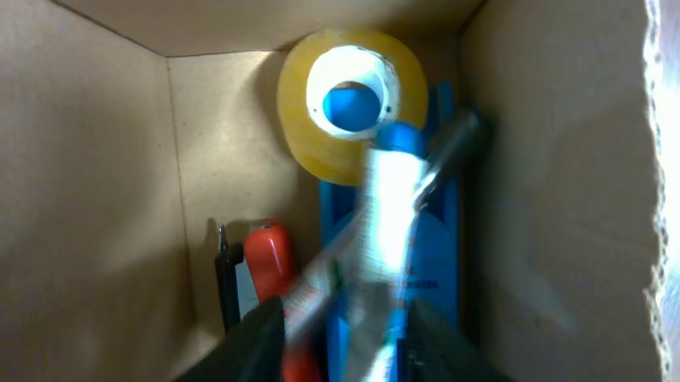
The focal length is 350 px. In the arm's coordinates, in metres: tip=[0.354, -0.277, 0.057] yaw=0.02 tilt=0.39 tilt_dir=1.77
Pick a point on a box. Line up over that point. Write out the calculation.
Box: at (145, 154)
Where the gripper would land: (341, 301)
Gap right in the picture ≈ -0.081 m
Gap up in the picture ≈ 0.045 m
Picture right, in the arm's axes = (cos(yaw), sin(yaw)) = (cos(0.02), sin(0.02)) = (1.000, 0.020)
Picture up, in the arm's axes = (-sin(yaw), cos(yaw)) = (-0.020, 1.000)
Move = gap right × picture right + gap up × picture up = -0.081 × (1.000, 0.020) + 0.045 × (-0.020, 1.000) = (-0.082, 0.043) m
Target = tip + move = (0.354, -0.277) + (-0.082, 0.043) = (0.272, -0.234) m
Length of the move = √((-0.082)² + 0.043²) = 0.093 m
Lined up already (within 0.02 m)? 0.093 ≥ 0.02, so no
